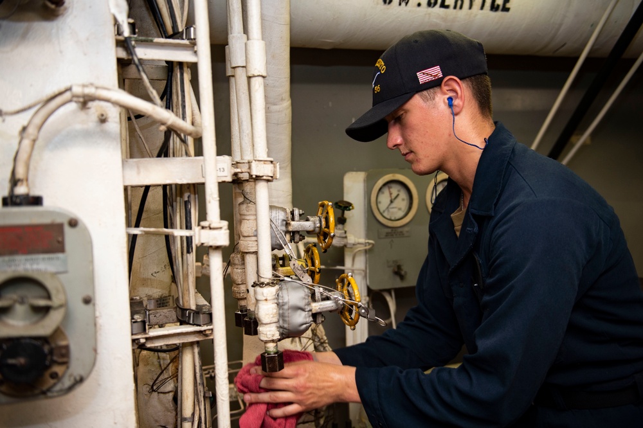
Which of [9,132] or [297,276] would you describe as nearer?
[9,132]

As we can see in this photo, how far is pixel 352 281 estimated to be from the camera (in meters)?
1.07

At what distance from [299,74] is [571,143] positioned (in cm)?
134

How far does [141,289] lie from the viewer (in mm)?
1203

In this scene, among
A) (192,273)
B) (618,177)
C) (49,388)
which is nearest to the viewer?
(49,388)

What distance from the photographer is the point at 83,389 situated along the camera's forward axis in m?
0.85

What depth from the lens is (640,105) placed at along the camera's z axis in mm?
2268

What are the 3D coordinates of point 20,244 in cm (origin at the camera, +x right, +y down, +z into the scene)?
(-46, 5, 72)

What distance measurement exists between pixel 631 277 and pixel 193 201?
0.99 meters

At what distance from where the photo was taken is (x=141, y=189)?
46.6 inches

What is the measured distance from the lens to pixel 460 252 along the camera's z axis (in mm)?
1117

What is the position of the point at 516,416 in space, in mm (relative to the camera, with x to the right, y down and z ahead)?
(386, 402, 928)

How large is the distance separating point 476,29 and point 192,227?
4.12 ft

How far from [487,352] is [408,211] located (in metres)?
0.95

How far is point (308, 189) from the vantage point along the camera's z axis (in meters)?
1.91

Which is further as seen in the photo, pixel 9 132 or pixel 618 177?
pixel 618 177

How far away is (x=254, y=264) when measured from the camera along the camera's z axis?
1025 millimetres

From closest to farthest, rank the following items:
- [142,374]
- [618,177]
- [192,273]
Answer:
[192,273]
[142,374]
[618,177]

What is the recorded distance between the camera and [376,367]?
3.85 ft

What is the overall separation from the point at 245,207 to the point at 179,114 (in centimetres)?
24

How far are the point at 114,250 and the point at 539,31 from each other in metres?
1.64

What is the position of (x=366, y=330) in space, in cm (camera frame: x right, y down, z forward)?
(17, 45, 180)

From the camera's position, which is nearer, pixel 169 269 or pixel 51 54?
pixel 51 54
